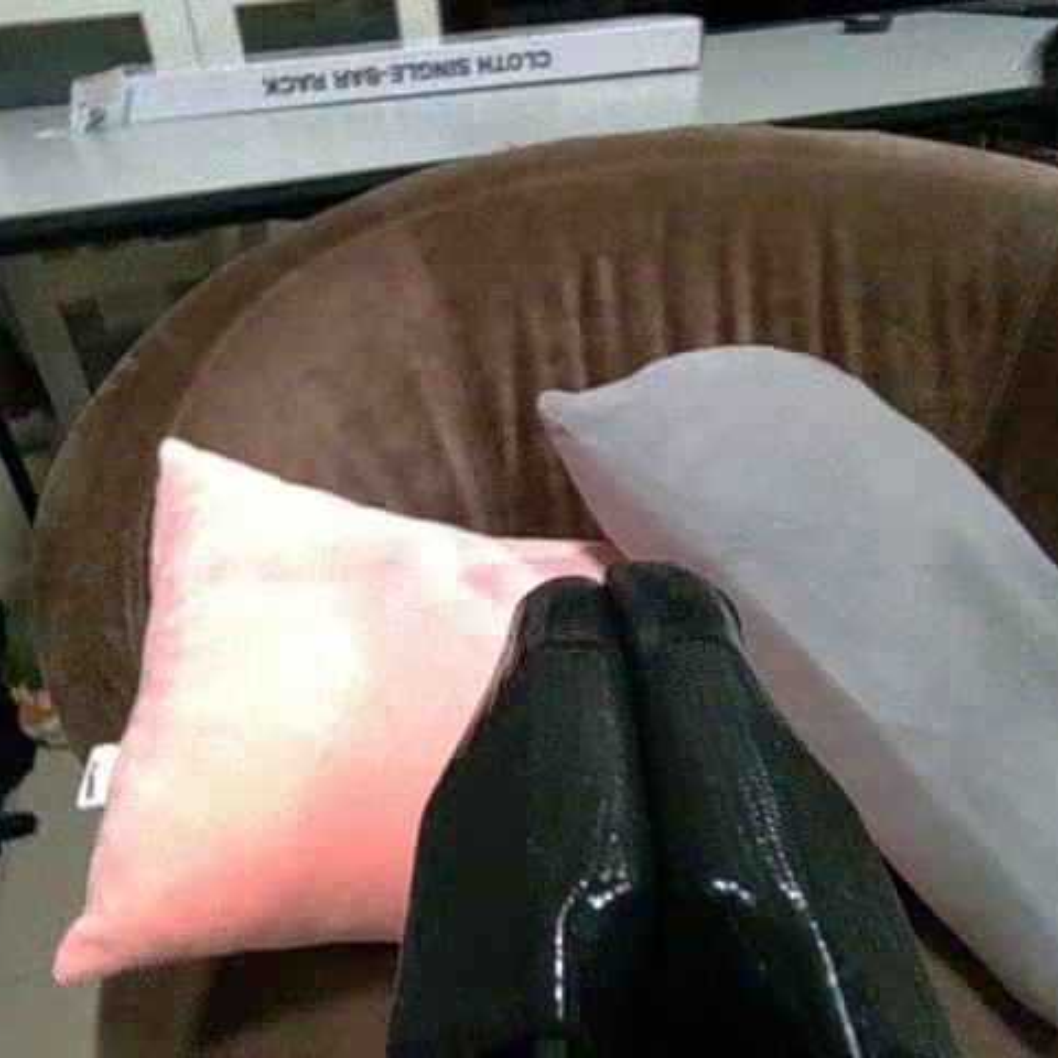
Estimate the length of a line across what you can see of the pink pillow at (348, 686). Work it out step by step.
Actual size: about 22.3 cm
Opposite edges: (296, 946), (384, 512)
Size in pixels = sqrt((384 - 296)^2 + (946 - 512)^2) = 443 px
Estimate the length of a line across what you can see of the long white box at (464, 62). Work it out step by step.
Actual size: about 71.5 cm
Opposite edges: (70, 104), (701, 38)
Size in pixels = sqrt((701 - 70)^2 + (104 - 38)^2) = 634 px
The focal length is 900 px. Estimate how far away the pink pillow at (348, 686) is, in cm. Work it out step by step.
Depth = focal length * actual size / size in pixels = 900 * 22.3 / 443 = 45.3 cm
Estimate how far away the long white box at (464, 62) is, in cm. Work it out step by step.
Depth = focal length * actual size / size in pixels = 900 * 71.5 / 634 = 101.5 cm
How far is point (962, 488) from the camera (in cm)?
50.5
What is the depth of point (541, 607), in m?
0.086
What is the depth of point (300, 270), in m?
0.631
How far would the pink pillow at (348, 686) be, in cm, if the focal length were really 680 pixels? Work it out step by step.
Depth = focal length * actual size / size in pixels = 680 * 22.3 / 443 = 34.2 cm
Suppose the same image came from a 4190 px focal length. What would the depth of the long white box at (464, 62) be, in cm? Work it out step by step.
Depth = focal length * actual size / size in pixels = 4190 * 71.5 / 634 = 472.5 cm
